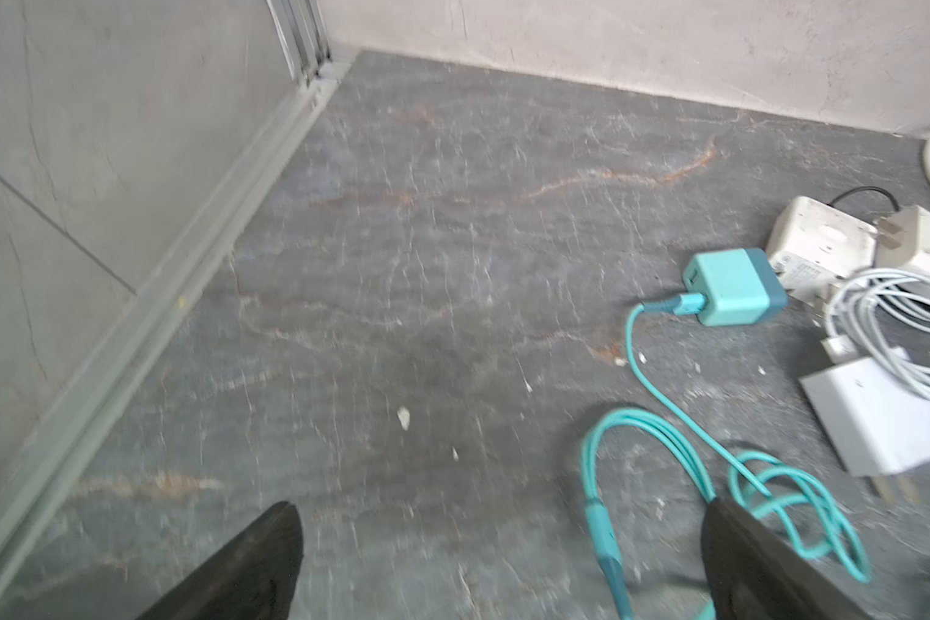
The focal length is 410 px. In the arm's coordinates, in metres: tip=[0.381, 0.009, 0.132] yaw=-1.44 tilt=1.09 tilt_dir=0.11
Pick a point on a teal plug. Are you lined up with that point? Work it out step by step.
Teal plug: pixel (733, 285)
Going straight down, the gripper lands at: (490, 570)
Gap right in the image ≈ 0.145 m
Gap up in the image ≈ 0.137 m
Image right, in the arm's axes = (cos(yaw), sin(yaw)) = (cos(-1.44), sin(-1.44)) = (0.130, -0.991)
Image up, in the arm's axes = (-sin(yaw), cos(yaw)) = (0.991, 0.130)
Move = gap right * image right + gap up * image up = 0.145 * (0.130, -0.991) + 0.137 * (0.991, 0.130) = (0.155, -0.126) m
Goal = tip + move = (0.381, 0.009) + (0.155, -0.126) = (0.536, -0.117) m
Distance to move = sqrt(0.155^2 + (-0.126)^2) = 0.200 m
Lined up (within 0.02 m)? 0.200 >= 0.02, so no
